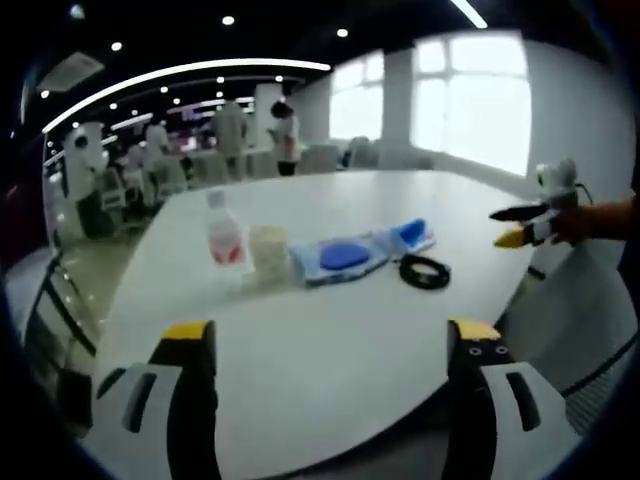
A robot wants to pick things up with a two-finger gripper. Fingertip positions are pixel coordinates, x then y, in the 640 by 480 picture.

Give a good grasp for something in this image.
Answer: [[244, 250], [293, 249]]

